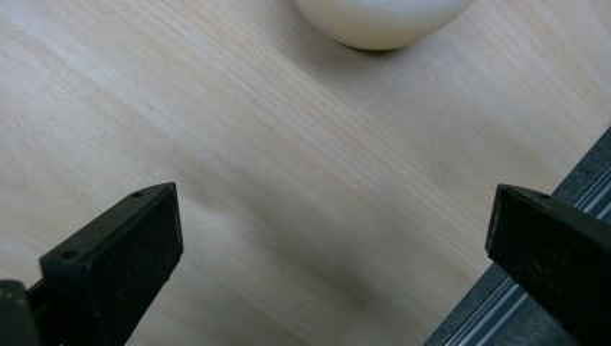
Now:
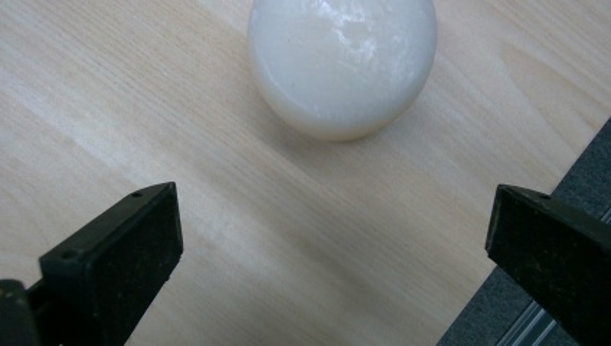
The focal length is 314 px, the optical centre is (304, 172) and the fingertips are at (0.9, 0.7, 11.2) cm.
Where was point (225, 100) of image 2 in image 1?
[239, 1]
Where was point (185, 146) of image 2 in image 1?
[187, 57]
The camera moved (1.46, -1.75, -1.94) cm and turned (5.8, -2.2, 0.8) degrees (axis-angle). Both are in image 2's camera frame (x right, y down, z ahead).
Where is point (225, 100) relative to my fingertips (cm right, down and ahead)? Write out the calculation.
Same point in image 1: (239, 1)
Lens distortion: small
Without the rotation = (239, 1) rotated by (-5.8, 2.2, -0.8) degrees = (252, 42)
Shift in y = 42 − 100 = -58 px
Pixels from centre = 42 − 172 = -130 px
Depth = (focal length × move down − pixels from centre × move ahead) ÷ shift = (314 × (-1.75) − (-130) × (-1.94)) ÷ (-58) = (-549.5 − 252.2) ÷ (-58) = -801.7 ÷ (-58) = 13.8 cm
Right of the camera = (x − centre x) × depth ÷ focal length = (225 − 304) × 13.8 ÷ 314 = -3.5 cm
Down from the camera = (y − centre y) × depth ÷ focal length = (100 − 172) × 13.8 ÷ 314 = -3.2 cm
From the fingertips = (right, down, depth) − fingertips = (-3.5, -3.2, 13.8) − (0.9, 0.7, 11.2) = (-4.4, -3.9, 2.6) cm
Between the fingers? no
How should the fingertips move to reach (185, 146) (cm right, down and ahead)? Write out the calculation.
Same point in image 1: (187, 57)
Lens distortion: small
Without the rotation = (187, 57) rotated by (-5.8, 2.2, -0.8) degrees = (203, 95)
Shift in y = 95 − 146 = -51 px
Pixels from centre = 95 − 172 = -77 px
Depth = (focal length × move down − pixels from centre × move ahead) ÷ shift = (314 × (-1.75) − (-77) × (-1.94)) ÷ (-51) = (-549.5 − 149.38) ÷ (-51) = -698.88 ÷ (-51) = 13.7 cm
Right of the camera = (x − centre x) × depth ÷ focal length = (185 − 304) × 13.7 ÷ 314 = -5.2 cm
Down from the camera = (y − centre y) × depth ÷ focal length = (146 − 172) × 13.7 ÷ 314 = -1.1 cm
From the fingertips = (right, down, depth) − fingertips = (-5.2, -1.1, 13.7) − (0.9, 0.7, 11.2) = (-6.1, -1.8, 2.5) cm
Between the fingers? no
